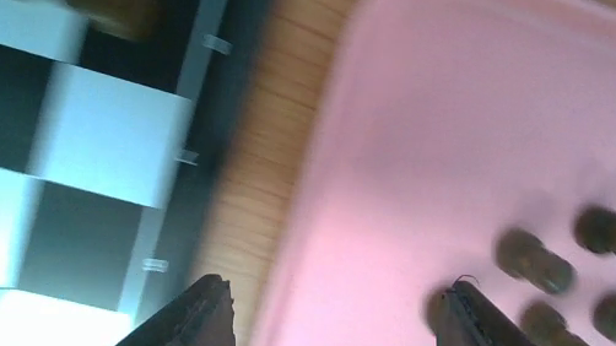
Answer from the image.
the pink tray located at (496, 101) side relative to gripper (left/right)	Right.
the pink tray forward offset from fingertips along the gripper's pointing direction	7.4 cm.
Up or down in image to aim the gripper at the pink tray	Up.
